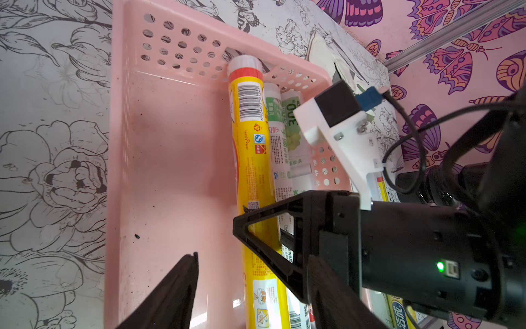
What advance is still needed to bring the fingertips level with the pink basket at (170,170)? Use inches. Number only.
4.5
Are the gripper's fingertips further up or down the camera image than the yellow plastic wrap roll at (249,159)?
down
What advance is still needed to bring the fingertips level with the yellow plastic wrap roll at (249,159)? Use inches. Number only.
3.7
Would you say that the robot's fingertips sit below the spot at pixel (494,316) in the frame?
no
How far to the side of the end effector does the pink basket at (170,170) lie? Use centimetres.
9.2 to the left
